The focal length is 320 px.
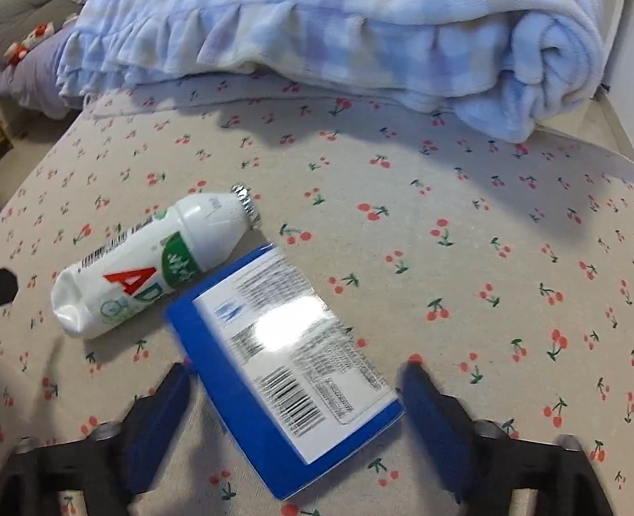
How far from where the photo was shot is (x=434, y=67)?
166 mm

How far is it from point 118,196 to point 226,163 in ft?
0.28

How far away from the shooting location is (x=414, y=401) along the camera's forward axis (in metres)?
0.10

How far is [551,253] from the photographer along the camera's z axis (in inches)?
6.22

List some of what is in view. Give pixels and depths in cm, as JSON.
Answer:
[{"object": "rolled blue checked blanket", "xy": [347, 12], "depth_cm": 15.8}, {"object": "white squeezed bottle", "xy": [141, 276], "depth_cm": 12.7}, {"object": "flat blue box", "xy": [291, 363], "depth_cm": 10.9}]

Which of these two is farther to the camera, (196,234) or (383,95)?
(383,95)

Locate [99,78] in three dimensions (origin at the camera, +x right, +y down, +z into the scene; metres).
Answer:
(-0.289, -0.255, 0.309)

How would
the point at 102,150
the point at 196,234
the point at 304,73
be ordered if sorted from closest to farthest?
the point at 196,234
the point at 304,73
the point at 102,150

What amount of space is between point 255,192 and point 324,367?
0.394 feet

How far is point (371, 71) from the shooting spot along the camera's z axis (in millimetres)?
183

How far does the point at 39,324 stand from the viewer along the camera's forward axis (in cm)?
14.2

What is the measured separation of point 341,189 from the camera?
0.19 m

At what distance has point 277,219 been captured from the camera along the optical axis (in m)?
0.18

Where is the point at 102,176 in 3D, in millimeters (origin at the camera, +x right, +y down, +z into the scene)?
(-174, -71, 213)

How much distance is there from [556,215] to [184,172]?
0.26m

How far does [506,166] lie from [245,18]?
0.21 metres

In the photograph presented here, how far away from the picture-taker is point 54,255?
17.2cm
